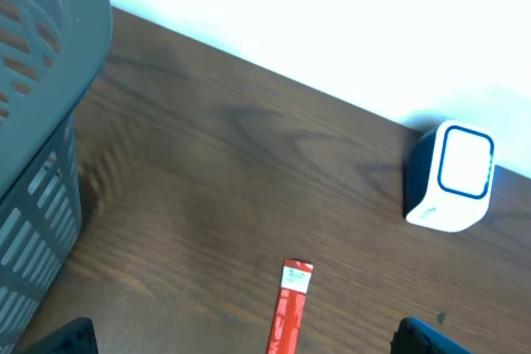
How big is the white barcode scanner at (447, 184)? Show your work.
Physical size ~ 13.9 cm
Endpoints: (443, 229), (454, 122)
Size in pixels = sqrt((454 - 443)**2 + (229 - 122)**2) = 108 px
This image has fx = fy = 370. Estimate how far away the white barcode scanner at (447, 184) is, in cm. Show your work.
Depth = focal length * physical size / size in pixels = 370 * 13.9 / 108 = 47.6 cm
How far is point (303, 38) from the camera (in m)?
0.480
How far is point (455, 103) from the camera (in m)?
0.502
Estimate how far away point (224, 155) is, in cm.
46.8
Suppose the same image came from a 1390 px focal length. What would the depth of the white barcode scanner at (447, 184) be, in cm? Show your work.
Depth = focal length * physical size / size in pixels = 1390 * 13.9 / 108 = 178.9 cm
